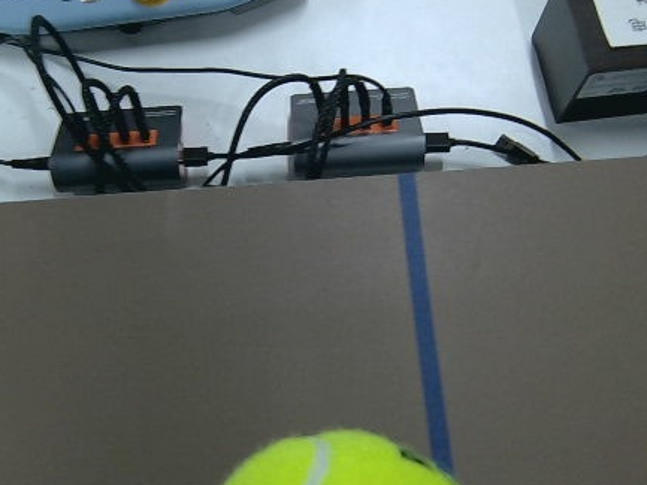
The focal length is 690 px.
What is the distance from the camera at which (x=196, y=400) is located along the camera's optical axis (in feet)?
1.172

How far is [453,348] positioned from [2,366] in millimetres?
242

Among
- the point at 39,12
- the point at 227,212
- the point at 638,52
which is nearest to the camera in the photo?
the point at 227,212

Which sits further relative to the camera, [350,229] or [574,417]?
[350,229]

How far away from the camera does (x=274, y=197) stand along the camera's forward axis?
396 mm

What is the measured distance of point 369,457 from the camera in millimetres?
135

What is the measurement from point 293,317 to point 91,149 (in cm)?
21.0

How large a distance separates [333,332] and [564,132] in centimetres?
26.6

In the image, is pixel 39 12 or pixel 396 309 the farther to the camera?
pixel 39 12

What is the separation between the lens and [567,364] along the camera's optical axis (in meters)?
0.364

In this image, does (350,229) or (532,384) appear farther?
(350,229)

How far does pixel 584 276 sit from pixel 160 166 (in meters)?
0.283

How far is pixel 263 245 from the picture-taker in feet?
1.267

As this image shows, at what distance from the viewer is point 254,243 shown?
15.22 inches

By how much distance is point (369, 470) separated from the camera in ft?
0.431

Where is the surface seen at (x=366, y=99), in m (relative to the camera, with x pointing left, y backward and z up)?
(-0.029, -0.473, 0.097)

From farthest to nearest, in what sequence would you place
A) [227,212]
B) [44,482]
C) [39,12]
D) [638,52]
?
1. [39,12]
2. [638,52]
3. [227,212]
4. [44,482]

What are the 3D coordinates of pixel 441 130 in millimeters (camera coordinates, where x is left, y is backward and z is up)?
(-88, -523, 84)

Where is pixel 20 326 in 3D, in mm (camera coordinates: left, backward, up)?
(167, -370, -46)

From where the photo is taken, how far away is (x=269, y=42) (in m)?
0.554

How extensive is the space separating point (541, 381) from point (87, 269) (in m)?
0.252

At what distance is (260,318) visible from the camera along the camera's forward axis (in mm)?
372

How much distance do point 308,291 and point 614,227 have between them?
0.172 metres
